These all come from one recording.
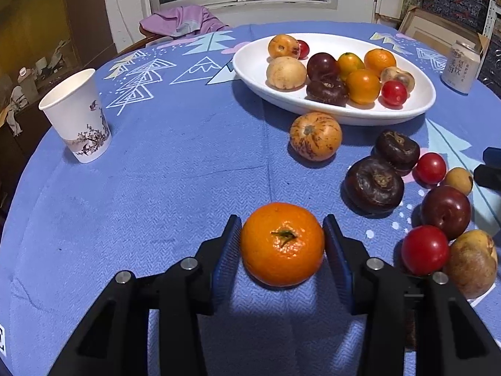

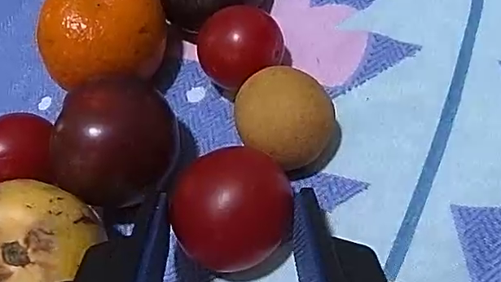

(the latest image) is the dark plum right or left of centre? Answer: left
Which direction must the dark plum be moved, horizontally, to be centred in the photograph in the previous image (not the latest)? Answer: left
